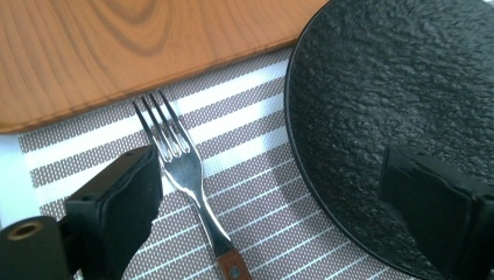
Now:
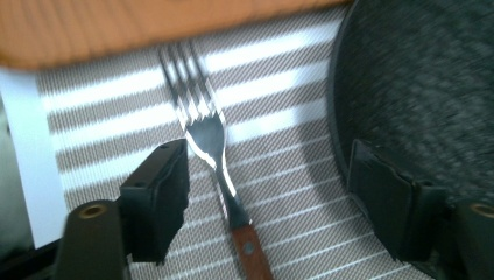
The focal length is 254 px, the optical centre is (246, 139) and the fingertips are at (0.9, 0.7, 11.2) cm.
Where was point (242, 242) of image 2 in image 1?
[228, 267]
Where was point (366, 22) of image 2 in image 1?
[309, 59]
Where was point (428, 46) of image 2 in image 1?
[364, 72]
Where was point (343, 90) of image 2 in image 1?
[299, 116]
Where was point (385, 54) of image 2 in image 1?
[330, 82]
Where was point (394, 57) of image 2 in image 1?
[339, 84]
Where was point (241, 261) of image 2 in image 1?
out of view
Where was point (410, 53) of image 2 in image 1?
[351, 79]
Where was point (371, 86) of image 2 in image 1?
[323, 110]
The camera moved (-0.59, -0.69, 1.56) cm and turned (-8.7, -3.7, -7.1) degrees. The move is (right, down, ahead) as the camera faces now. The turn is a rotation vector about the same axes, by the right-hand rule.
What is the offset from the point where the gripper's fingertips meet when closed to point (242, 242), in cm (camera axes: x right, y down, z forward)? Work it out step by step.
Match in image 1: (228, 267)
Lens distortion: small
Without the rotation = (228, 267) rotated by (8.7, 3.7, 7.1) degrees = (233, 219)
Disparity in y = 219 - 242 = -23 px
Pixels from centre = 219 - 139 = 80 px
Depth = (focal length * move down - pixels from centre * move ahead) / disparity = (254 * (-0.69) - 80 * 1.56) / (-23) = (-175.26 - 124.8) / (-23) = -300.06 / (-23) = 13.0 cm
Right of the camera = (x - centre x) * depth / focal length = (242 - 246) * 13.0 / 254 = -0.2 cm
Down from the camera = (y - centre y) * depth / focal length = (242 - 139) * 13.0 / 254 = 5.3 cm
From the fingertips = (right, down, depth) - fingertips = (-0.2, 5.3, 13.0) - (0.9, 0.7, 11.2) = (-1.1, 4.6, 1.8) cm
Between the fingers? no
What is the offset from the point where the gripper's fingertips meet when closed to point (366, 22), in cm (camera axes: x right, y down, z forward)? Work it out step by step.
Match in image 1: (309, 59)
Lens distortion: small
Without the rotation = (309, 59) rotated by (8.7, 3.7, 7.1) degrees = (344, 22)
Disparity in x = 344 - 366 = -22 px
Pixels from centre = 344 - 246 = 98 px
Depth = (focal length * move right - pixels from centre * move ahead) / disparity = (254 * (-0.59) - 98 * 1.56) / (-22) = (-149.86 - 152.88) / (-22) = -302.74 / (-22) = 13.8 cm
Right of the camera = (x - centre x) * depth / focal length = (366 - 246) * 13.8 / 254 = 6.5 cm
Down from the camera = (y - centre y) * depth / focal length = (22 - 139) * 13.8 / 254 = -6.4 cm
From the fingertips = (right, down, depth) - fingertips = (6.5, -6.4, 13.8) - (0.9, 0.7, 11.2) = (5.6, -7.1, 2.6) cm
Between the fingers? no
